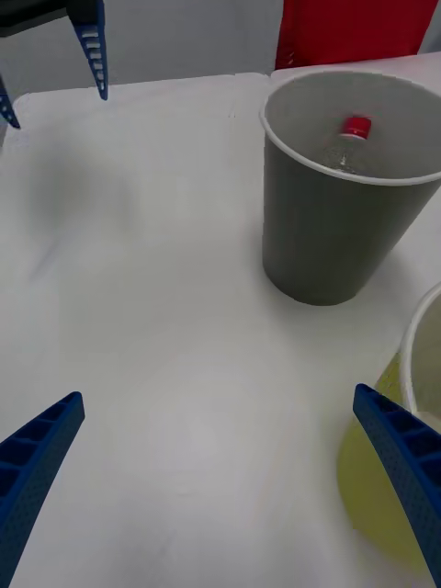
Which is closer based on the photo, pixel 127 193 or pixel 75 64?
pixel 127 193

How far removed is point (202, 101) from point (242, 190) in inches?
11.97

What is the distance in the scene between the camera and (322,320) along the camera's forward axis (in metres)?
0.487

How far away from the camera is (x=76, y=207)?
1.937ft

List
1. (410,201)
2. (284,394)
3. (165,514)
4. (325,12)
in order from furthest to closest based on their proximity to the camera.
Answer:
(325,12) > (284,394) > (165,514) > (410,201)

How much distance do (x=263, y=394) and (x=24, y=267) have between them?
376 mm

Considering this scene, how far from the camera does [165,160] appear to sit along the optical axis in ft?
2.204

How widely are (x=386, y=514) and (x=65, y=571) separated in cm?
28.4

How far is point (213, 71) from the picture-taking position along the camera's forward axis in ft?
3.498

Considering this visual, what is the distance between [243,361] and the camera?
451mm

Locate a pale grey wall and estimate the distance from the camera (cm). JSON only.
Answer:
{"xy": [184, 37], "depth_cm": 97.7}

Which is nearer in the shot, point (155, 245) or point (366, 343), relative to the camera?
point (366, 343)

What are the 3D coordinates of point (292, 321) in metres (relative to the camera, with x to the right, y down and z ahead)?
(0.102, 0.033, 0.485)

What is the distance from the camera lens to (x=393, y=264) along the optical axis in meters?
0.542

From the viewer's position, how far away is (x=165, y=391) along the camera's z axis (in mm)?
425

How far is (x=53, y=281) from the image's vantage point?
1.651 feet

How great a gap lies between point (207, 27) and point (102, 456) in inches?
42.93

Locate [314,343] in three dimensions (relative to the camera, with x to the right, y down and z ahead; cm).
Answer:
(12.7, 6.0, 46.7)
